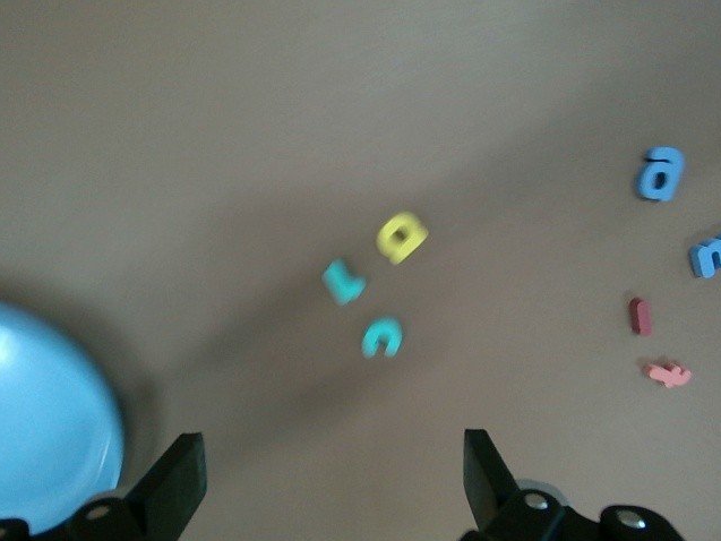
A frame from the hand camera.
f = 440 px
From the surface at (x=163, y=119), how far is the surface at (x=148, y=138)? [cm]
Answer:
1.4 cm
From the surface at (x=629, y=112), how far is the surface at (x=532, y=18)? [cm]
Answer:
8.7 cm
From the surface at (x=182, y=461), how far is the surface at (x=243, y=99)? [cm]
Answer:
20.2 cm
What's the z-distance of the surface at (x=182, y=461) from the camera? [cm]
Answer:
13.1 cm
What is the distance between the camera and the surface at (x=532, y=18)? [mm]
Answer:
257 mm
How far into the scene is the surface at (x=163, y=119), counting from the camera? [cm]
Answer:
25.6 cm
